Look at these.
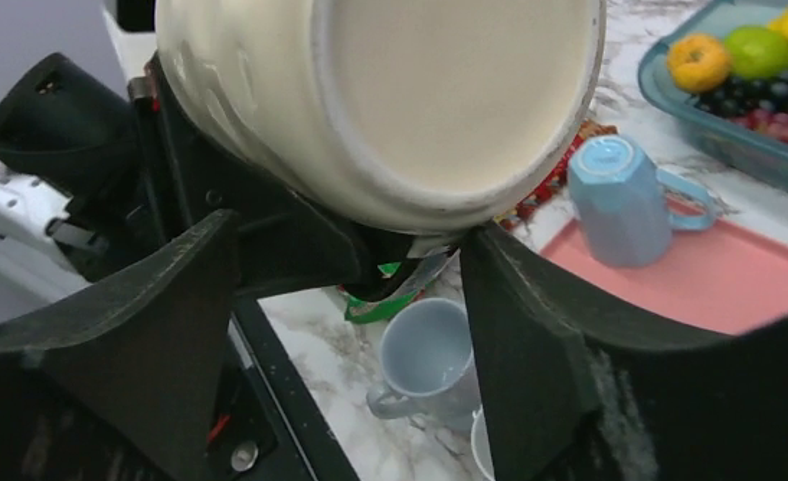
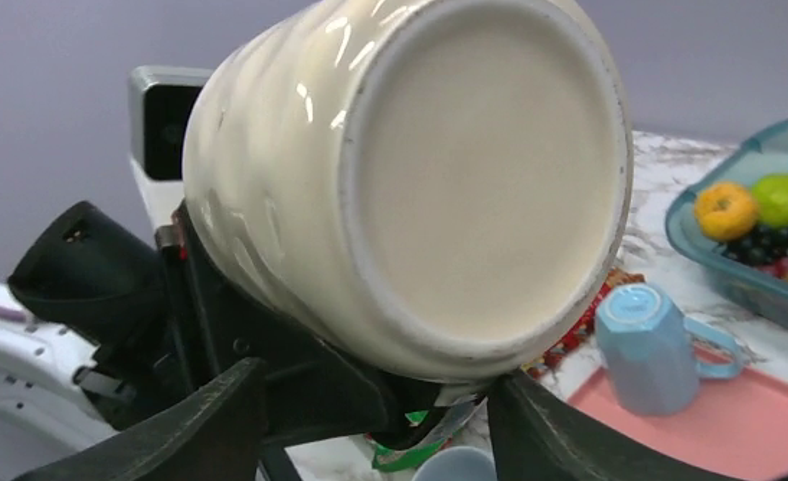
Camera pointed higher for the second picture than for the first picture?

yes

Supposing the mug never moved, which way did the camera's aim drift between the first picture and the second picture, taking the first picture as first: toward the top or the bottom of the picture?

the top

